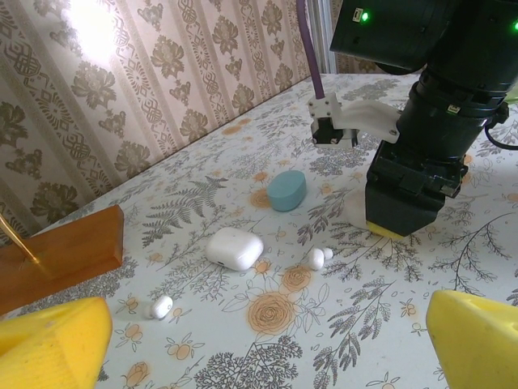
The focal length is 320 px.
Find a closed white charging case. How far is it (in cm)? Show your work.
Pixel: (235, 247)
Edges: (210, 238), (258, 258)
Span in pixels = sqrt((258 - 210)^2 + (258 - 238)^2) = 52 px
Actual span: about 5.6 cm
Depth = focal length * actual span / span in pixels = 320 * 5.6 / 52 = 34.5 cm
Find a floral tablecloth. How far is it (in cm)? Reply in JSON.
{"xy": [242, 340], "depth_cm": 25.4}
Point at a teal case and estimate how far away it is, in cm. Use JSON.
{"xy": [287, 189], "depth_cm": 37.4}
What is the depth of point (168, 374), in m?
0.244
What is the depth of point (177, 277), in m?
0.330
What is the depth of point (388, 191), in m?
0.259
